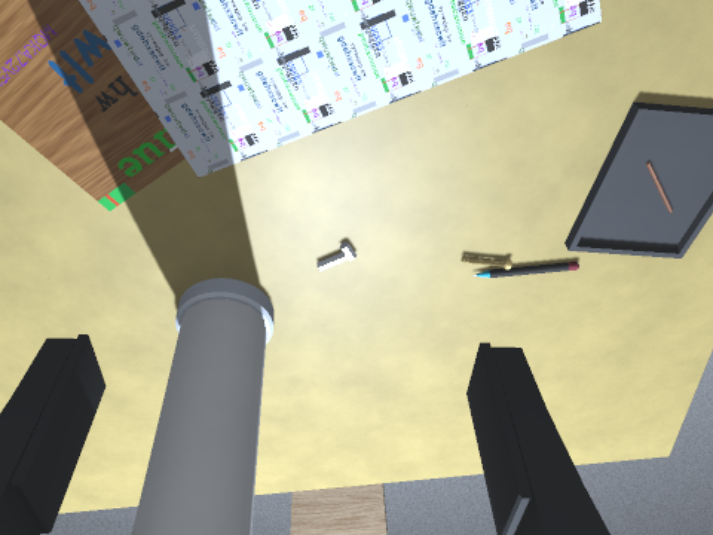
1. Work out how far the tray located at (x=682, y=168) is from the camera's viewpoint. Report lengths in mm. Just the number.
463
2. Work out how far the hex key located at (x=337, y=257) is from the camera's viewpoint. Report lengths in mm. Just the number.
502
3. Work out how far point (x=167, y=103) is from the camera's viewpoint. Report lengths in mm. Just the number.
404
